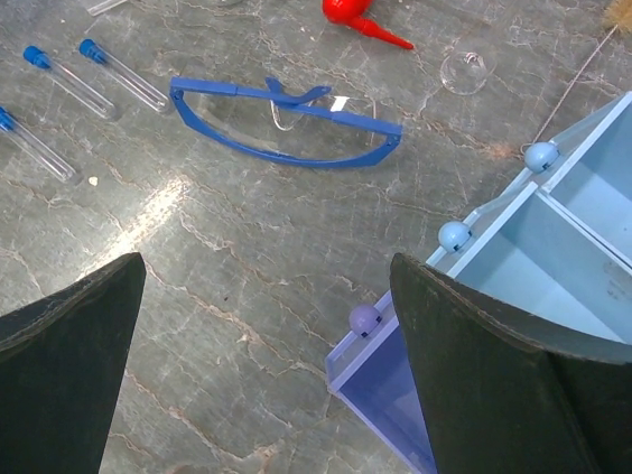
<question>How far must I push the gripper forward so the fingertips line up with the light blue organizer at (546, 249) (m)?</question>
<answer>0.069 meters</answer>
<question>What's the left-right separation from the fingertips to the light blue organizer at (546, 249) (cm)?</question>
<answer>16.9 centimeters right</answer>
